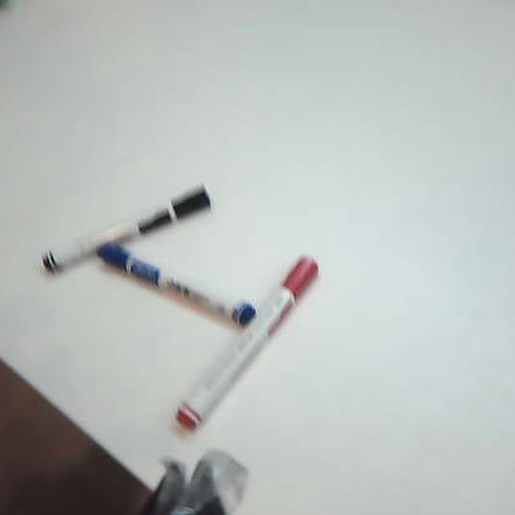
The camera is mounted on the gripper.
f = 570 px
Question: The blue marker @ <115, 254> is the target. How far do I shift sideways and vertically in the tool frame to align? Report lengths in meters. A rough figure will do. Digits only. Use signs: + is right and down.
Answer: (-0.10, 0.16)

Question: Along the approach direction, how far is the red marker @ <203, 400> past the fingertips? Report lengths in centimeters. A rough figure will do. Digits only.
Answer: 20

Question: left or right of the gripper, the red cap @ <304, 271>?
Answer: right

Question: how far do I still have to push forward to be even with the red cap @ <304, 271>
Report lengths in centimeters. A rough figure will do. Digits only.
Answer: 28

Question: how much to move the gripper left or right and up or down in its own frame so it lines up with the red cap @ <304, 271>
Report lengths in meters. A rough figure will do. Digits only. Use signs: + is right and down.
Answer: (0.05, 0.15)

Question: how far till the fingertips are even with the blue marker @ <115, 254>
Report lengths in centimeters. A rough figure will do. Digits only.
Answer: 32

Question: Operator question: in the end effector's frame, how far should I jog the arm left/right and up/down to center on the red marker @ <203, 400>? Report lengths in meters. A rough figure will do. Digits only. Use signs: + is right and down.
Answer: (-0.02, 0.20)

